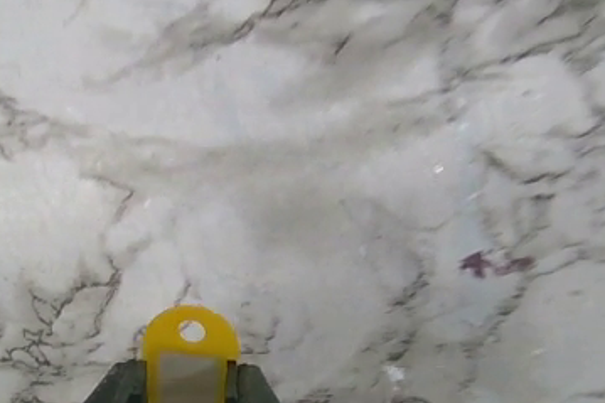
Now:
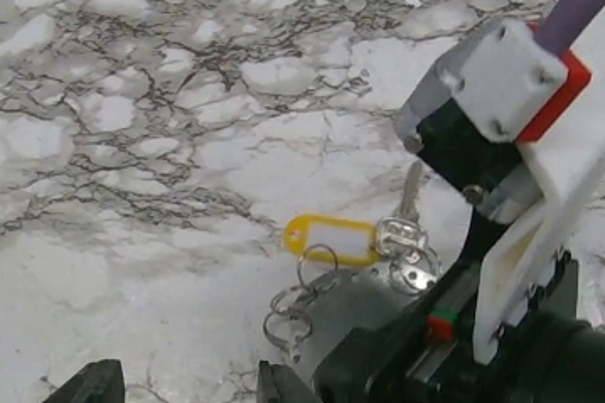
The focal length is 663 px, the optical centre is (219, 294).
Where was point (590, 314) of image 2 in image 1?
[465, 238]
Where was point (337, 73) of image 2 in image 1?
out of view
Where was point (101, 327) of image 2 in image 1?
out of view
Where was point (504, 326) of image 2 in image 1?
moved
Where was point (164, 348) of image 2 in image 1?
out of view
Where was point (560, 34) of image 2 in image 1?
moved
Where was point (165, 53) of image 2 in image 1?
out of view
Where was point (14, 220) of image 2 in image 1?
out of view
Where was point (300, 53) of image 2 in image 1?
out of view
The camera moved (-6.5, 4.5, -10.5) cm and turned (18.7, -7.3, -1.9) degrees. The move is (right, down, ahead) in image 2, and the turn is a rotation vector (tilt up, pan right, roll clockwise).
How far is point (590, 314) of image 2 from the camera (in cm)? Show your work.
Same point in image 1: (465, 238)
Lens distortion: small
With the camera's turn undone = (465, 238) rotated by (-18.7, 7.3, 1.9) degrees = (574, 472)
Disparity in y = 472 - 314 = 158 px
Pixels from centre = 472 - 294 = 178 px
Depth = (focal length * move down - pixels from centre * move ahead) / disparity = (663 * 4.5 - 178 * (-10.5)) / 158 = (2983.5 - (-1869)) / 158 = 4852.5 / 158 = 30.7 cm
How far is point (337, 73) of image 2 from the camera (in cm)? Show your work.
Same point in image 1: out of view, so can't triangulate
Estimated depth ≈ 34.8 cm
